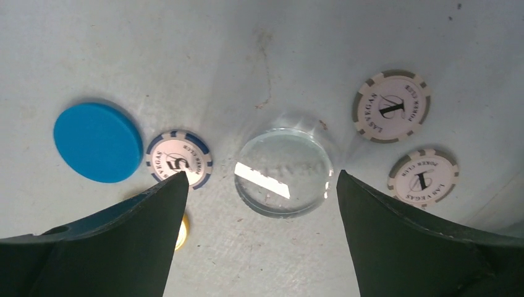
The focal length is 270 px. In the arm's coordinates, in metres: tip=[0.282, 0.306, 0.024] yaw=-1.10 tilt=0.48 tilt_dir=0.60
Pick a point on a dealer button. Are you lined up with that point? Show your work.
Dealer button: at (284, 172)
Spot straight below the gripper: (262, 168)
Error right in the image: about 0.013 m
Error up in the image: about -0.002 m
Image right, in the arm's axes = (cos(yaw), sin(yaw)) = (cos(-1.10), sin(-1.10)) = (0.454, -0.891)
Image up, in the arm's axes = (-sin(yaw), cos(yaw)) = (0.891, 0.454)
Move = error right * image right + error up * image up = 0.013 * (0.454, -0.891) + (-0.002) * (0.891, 0.454) = (0.004, -0.012) m
New position = tip + move = (0.282, 0.306) + (0.004, -0.012) = (0.286, 0.294) m
Length of the move = sqrt(0.004^2 + (-0.012)^2) = 0.013 m
Lined up (within 0.02 m)? 0.013 < 0.02, so yes
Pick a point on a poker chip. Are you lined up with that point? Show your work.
Poker chip: at (180, 159)
Spot straight below the gripper: (262, 168)
Error right in the image: about -0.049 m
Error up in the image: about 0.006 m
Image right, in the arm's axes = (cos(yaw), sin(yaw)) = (cos(-1.10), sin(-1.10)) = (0.454, -0.891)
Image up, in the arm's axes = (-sin(yaw), cos(yaw)) = (0.891, 0.454)
Move = error right * image right + error up * image up = -0.049 * (0.454, -0.891) + 0.006 * (0.891, 0.454) = (-0.017, 0.046) m
New position = tip + move = (0.282, 0.306) + (-0.017, 0.046) = (0.265, 0.352) m
Length of the move = sqrt((-0.017)^2 + 0.046^2) = 0.049 m
Lined up (within 0.02 m)? 0.049 >= 0.02, so no
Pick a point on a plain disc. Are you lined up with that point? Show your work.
Plain disc: at (97, 142)
Spot straight below the gripper: (262, 168)
Error right in the image: about -0.095 m
Error up in the image: about 0.017 m
Image right, in the arm's axes = (cos(yaw), sin(yaw)) = (cos(-1.10), sin(-1.10)) = (0.454, -0.891)
Image up, in the arm's axes = (-sin(yaw), cos(yaw)) = (0.891, 0.454)
Move = error right * image right + error up * image up = -0.095 * (0.454, -0.891) + 0.017 * (0.891, 0.454) = (-0.028, 0.092) m
New position = tip + move = (0.282, 0.306) + (-0.028, 0.092) = (0.254, 0.398) m
Length of the move = sqrt((-0.028)^2 + 0.092^2) = 0.096 m
Lined up (within 0.02 m)? 0.096 >= 0.02, so no
